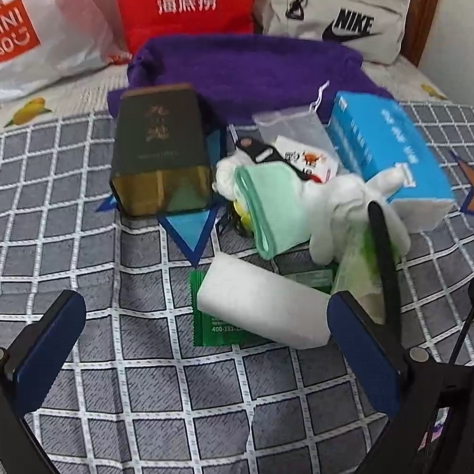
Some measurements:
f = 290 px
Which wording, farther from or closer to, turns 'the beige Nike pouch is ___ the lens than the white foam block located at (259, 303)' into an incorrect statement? closer to
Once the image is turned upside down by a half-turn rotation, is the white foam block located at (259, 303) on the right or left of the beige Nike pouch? right
